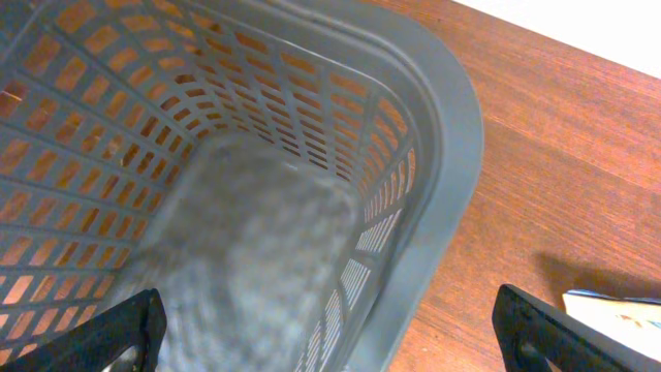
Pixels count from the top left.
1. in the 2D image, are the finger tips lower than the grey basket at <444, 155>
Yep
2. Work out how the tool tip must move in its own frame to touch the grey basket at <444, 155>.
4.9 centimeters right, 2.1 centimeters up and 6.4 centimeters forward
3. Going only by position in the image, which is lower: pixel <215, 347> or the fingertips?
Pixel <215, 347>
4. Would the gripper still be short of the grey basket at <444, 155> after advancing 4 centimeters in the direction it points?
Yep
